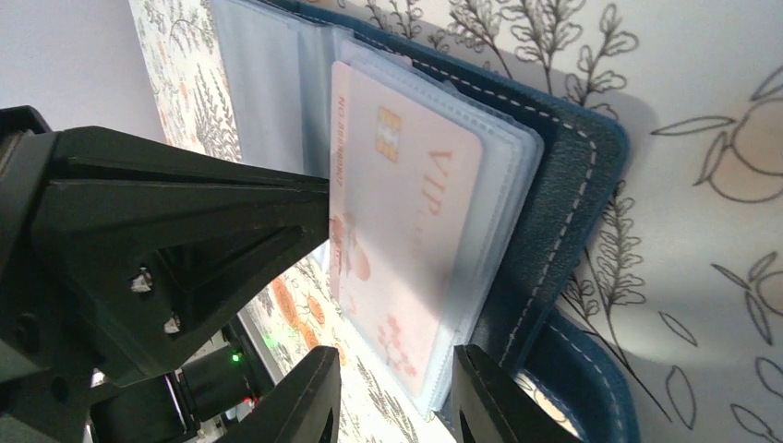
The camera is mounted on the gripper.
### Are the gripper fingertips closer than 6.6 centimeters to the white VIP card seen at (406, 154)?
Yes.

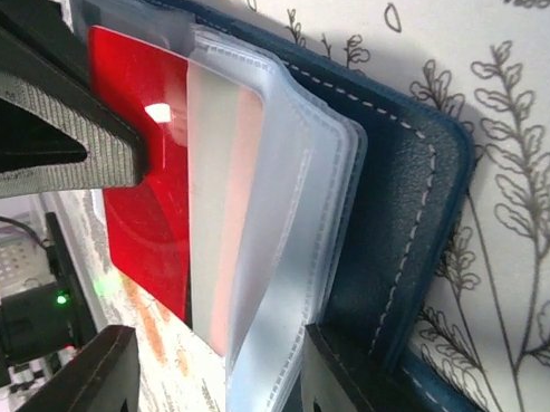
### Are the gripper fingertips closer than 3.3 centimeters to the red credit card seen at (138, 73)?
No.

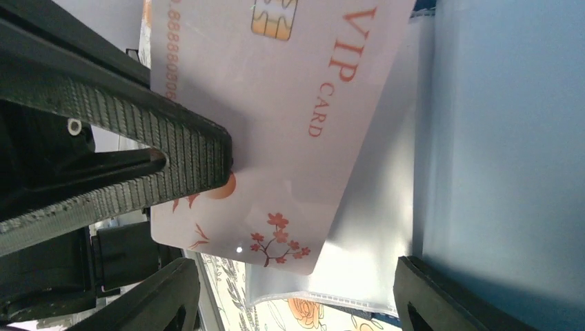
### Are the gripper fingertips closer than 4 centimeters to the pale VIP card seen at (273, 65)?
No.

